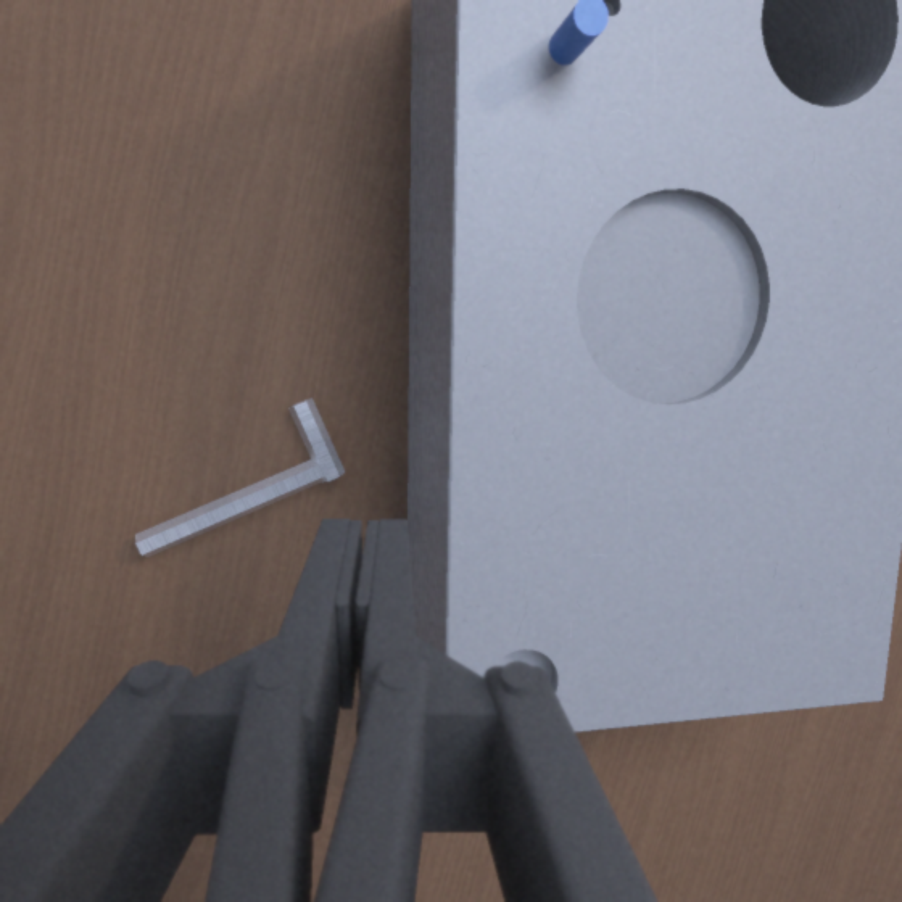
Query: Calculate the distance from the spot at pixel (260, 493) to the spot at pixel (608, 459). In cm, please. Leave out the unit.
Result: 11.2
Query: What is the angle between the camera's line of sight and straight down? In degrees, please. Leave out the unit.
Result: 14
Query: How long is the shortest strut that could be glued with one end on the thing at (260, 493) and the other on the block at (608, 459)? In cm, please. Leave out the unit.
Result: 2.2
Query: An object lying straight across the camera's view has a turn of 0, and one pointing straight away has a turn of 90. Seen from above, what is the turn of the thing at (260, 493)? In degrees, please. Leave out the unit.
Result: 22
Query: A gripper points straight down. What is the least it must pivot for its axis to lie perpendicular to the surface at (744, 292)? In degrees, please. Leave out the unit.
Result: 0
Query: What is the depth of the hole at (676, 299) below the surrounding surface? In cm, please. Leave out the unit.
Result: 0.4
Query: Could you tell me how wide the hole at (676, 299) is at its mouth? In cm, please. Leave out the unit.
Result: 5.2
